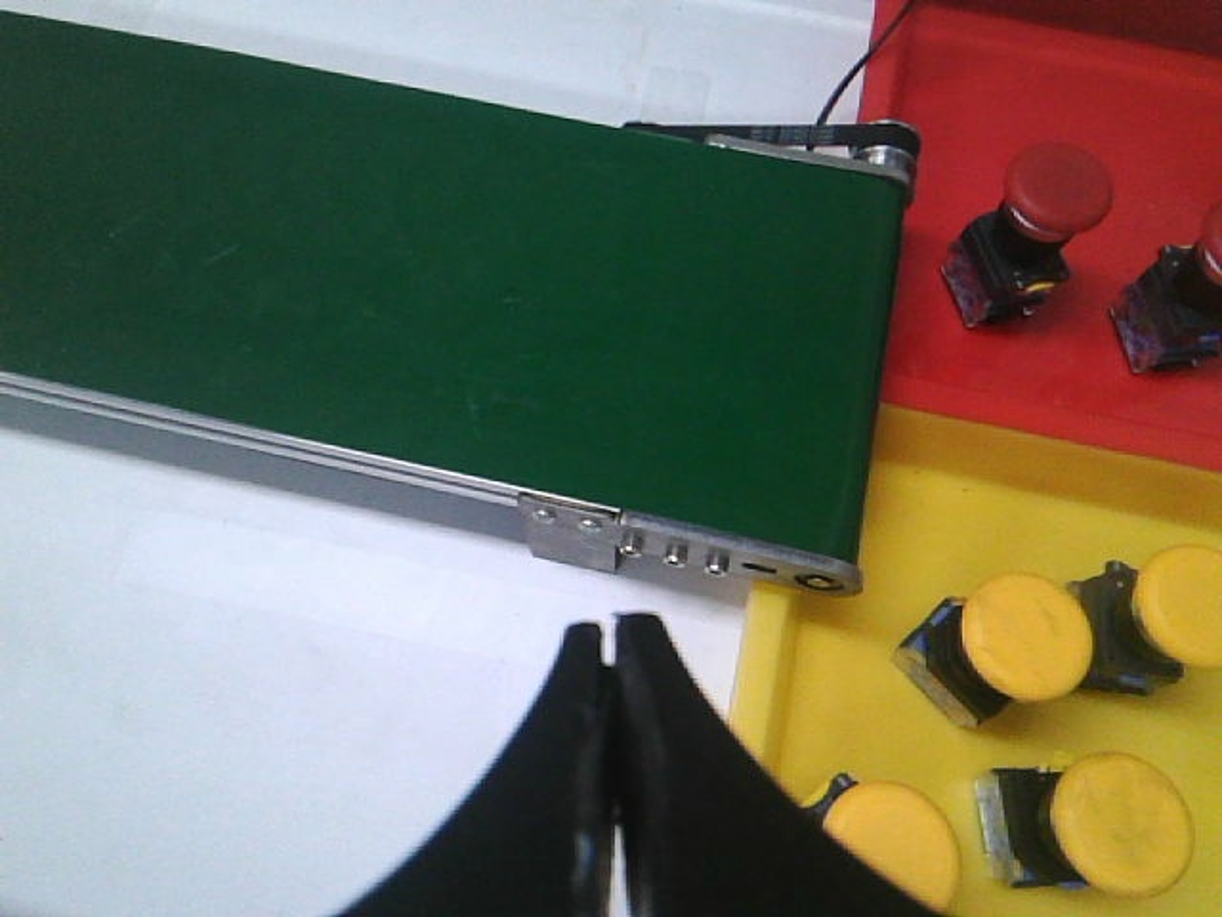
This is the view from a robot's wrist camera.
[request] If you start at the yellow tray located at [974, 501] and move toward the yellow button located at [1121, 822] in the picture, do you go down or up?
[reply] Down.
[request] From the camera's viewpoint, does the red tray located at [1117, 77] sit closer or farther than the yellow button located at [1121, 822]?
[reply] Farther.
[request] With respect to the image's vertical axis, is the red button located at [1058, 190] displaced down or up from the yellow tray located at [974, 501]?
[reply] Up.
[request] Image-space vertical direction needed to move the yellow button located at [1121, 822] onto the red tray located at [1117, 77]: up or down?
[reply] Up.
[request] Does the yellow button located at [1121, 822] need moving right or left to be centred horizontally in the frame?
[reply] Left.
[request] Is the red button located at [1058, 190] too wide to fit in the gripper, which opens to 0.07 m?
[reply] No.
